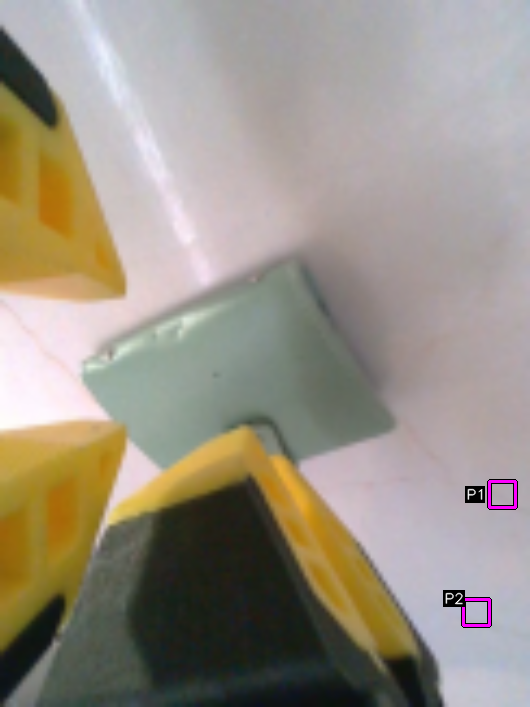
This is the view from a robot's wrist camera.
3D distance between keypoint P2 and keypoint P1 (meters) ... 0.105
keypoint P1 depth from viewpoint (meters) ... 0.191
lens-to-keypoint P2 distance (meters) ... 0.248
